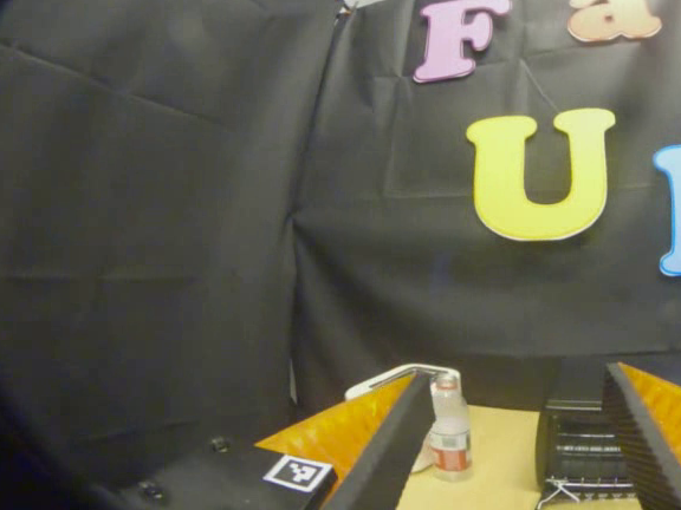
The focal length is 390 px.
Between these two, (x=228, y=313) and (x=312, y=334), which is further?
(x=312, y=334)

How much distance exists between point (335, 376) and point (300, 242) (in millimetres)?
433

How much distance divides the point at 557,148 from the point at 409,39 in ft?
2.19

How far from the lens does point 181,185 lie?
859 millimetres

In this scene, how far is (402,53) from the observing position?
1.03 meters

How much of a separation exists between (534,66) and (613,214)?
0.50 metres

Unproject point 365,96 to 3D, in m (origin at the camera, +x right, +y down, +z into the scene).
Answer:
(0.047, -0.542, 1.073)

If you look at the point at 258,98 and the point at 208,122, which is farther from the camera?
the point at 258,98

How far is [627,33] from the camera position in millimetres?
587

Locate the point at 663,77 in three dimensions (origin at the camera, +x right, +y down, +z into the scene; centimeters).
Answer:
(71.0, -47.4, 53.7)

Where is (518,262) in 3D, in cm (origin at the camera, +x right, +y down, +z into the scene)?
(38.1, 2.5, 75.2)

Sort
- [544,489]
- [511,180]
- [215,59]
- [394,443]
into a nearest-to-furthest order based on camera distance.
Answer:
[394,443]
[544,489]
[511,180]
[215,59]

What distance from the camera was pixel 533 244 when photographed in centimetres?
73.2

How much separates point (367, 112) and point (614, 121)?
0.70 meters

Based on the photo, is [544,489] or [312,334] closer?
[544,489]

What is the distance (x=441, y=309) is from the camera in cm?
85.8

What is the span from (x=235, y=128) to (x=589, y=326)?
103.2cm

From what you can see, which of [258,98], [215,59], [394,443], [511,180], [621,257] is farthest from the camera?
[258,98]

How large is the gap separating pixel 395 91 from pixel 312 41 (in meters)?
0.43

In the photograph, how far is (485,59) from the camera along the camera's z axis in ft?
2.81

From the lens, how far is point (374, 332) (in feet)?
3.21

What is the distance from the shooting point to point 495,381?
794 millimetres

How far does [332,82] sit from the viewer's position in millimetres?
1137
